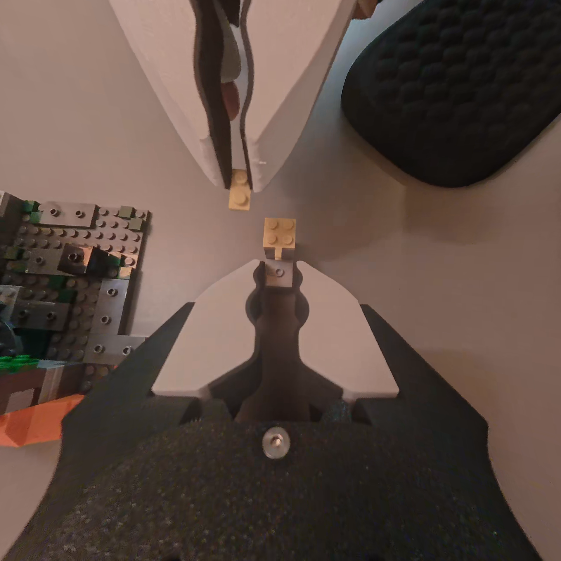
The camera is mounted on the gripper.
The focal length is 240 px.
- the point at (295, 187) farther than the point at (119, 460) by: 11.2 cm
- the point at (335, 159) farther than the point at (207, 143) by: 9.0 cm
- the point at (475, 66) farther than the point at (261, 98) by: 8.9 cm
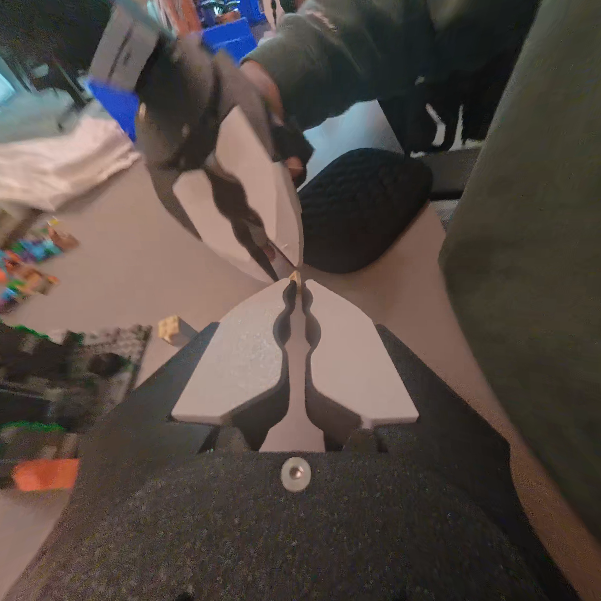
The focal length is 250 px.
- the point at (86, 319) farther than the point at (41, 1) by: 17.3 cm
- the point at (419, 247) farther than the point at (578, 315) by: 12.3 cm
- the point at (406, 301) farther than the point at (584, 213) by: 9.5 cm
